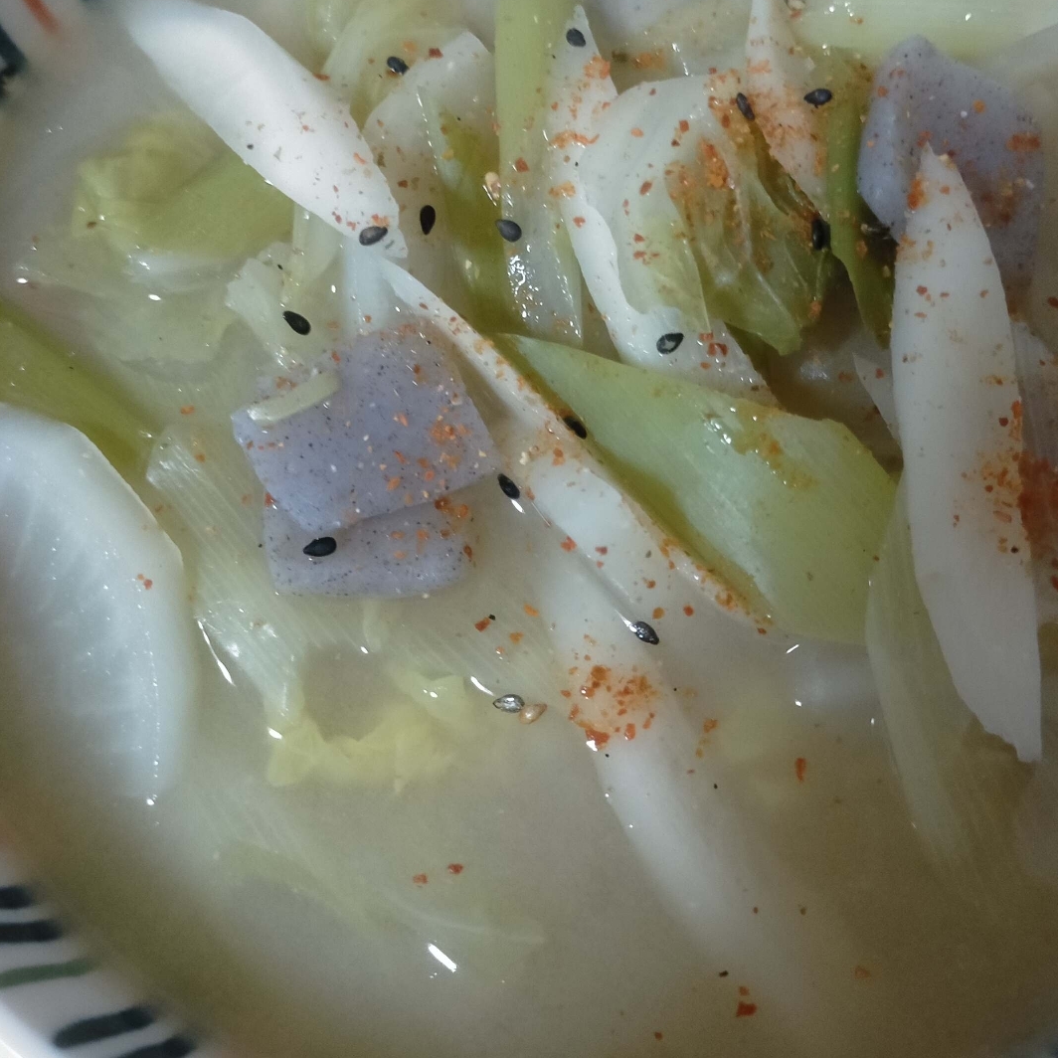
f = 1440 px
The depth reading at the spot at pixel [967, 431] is 5 inches.
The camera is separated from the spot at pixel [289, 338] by 6 inches.
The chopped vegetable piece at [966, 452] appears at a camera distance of 5 inches.
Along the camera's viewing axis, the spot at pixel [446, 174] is 6 inches out.
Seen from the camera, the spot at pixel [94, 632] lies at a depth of 5 inches.
